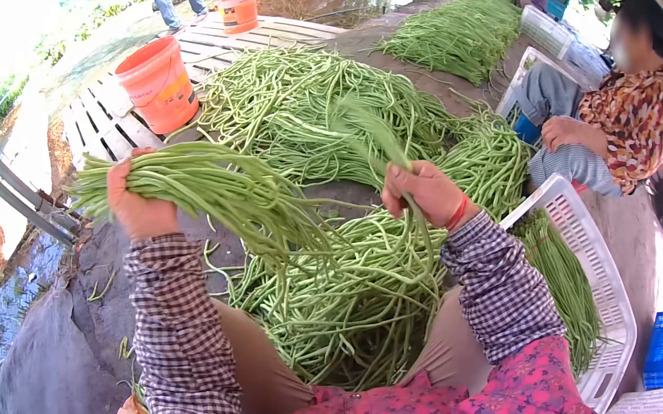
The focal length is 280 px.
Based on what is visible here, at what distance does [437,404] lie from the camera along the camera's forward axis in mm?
234

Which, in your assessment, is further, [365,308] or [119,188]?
[365,308]

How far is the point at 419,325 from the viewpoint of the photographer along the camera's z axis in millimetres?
532

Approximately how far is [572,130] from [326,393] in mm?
781

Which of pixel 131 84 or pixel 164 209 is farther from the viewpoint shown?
pixel 131 84

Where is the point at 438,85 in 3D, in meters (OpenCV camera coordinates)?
(0.534, -0.606, 1.206)

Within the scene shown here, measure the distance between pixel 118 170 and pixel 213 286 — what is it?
538 mm

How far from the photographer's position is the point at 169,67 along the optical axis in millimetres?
839

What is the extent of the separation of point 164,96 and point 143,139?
285 mm

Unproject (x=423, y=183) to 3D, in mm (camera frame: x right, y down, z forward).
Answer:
(108, -28, 309)

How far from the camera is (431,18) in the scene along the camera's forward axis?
1.339 m

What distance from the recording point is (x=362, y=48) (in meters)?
1.361

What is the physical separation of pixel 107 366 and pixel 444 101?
167.4 centimetres

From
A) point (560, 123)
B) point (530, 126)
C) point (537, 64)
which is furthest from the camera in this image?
point (530, 126)

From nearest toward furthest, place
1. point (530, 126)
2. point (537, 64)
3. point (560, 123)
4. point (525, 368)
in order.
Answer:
point (525, 368) → point (560, 123) → point (537, 64) → point (530, 126)

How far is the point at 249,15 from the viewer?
156.8 cm

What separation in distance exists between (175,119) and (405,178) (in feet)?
3.679

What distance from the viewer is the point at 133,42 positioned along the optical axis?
6.773 feet

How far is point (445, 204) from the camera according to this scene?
30.8 centimetres

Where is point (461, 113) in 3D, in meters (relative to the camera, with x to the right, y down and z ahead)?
(0.609, -0.443, 1.137)

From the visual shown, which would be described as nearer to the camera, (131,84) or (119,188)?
(119,188)

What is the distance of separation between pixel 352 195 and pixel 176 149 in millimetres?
607

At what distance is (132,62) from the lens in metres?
0.881
